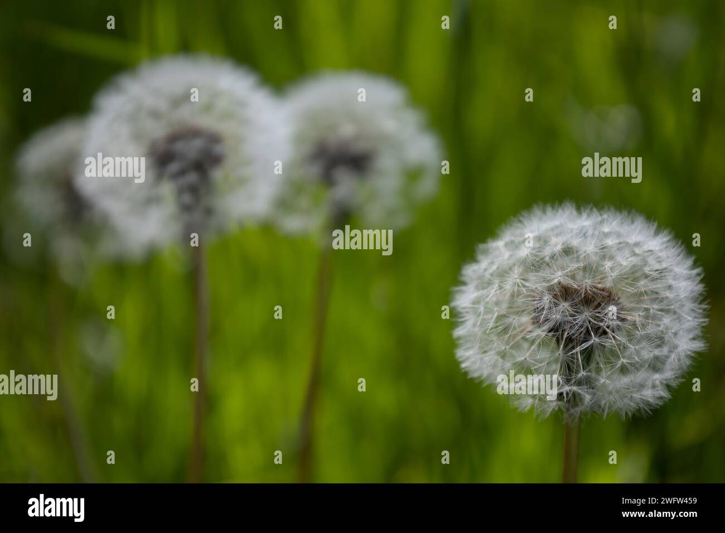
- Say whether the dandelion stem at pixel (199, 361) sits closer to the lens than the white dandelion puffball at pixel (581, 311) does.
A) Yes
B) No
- B)
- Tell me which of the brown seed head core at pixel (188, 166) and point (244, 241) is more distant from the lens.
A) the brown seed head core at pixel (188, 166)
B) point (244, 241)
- B)
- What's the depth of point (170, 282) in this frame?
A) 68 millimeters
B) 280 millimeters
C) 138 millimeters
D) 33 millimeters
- B)
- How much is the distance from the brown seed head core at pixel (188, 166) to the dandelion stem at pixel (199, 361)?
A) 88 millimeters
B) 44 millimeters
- B)
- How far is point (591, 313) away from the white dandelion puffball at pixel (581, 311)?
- 2 millimeters
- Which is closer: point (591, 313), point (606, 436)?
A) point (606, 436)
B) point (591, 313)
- B)
